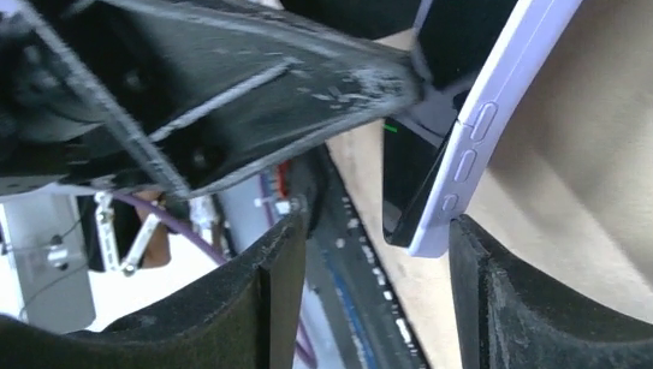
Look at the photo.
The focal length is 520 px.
3D distance between the spot at pixel [284, 106] and the spot at pixel [559, 297] (inches): 3.7
less depth (the spot at pixel [652, 119] vs the spot at pixel [342, 198]): spot at pixel [652, 119]
spatial distance the spot at pixel [334, 128] to the spot at pixel [652, 119] (inches): 3.2
viewer distance to the spot at pixel [559, 297] (inches): 3.3
the spot at pixel [334, 128] camera depth (inches): 5.8
closer: the spot at pixel [303, 322] or the spot at pixel [114, 238]: spot at pixel [303, 322]
the spot at pixel [114, 238] → the spot at pixel [342, 198] length (inches): 48.9
depth to the spot at pixel [284, 106] (inches): 6.0
